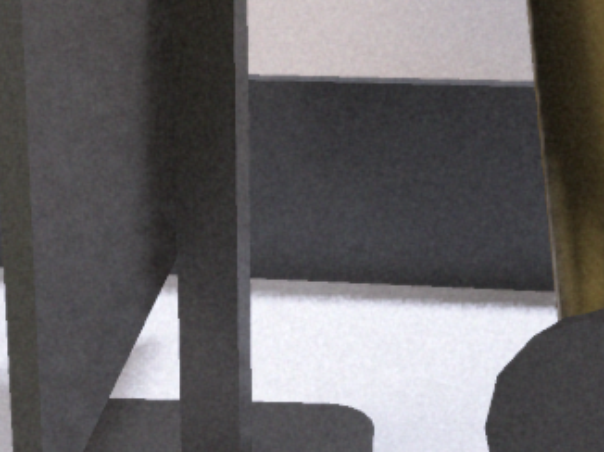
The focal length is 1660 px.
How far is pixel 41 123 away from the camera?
0.433 metres

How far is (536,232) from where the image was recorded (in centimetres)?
104.5

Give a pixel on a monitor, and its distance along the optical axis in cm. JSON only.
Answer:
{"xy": [136, 182], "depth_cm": 58.6}

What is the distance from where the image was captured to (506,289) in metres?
1.057

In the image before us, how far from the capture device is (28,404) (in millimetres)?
436

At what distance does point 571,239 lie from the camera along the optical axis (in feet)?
1.685
